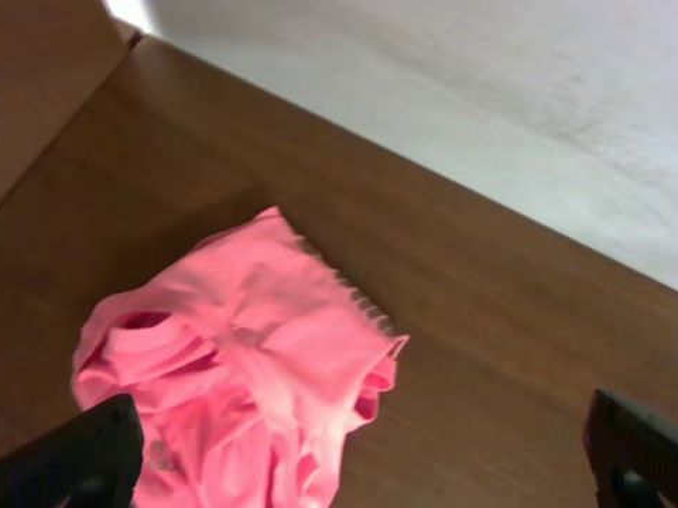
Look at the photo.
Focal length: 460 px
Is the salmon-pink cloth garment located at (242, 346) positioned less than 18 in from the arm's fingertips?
Yes.
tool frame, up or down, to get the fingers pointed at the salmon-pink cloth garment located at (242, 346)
Down.
